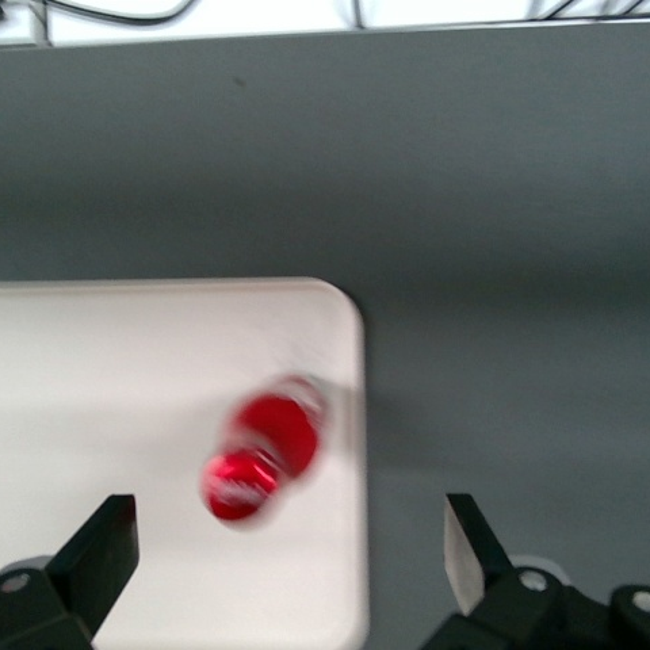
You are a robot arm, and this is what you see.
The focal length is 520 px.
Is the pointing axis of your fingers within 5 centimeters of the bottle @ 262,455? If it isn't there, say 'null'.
yes

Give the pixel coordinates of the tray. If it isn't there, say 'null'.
42,406

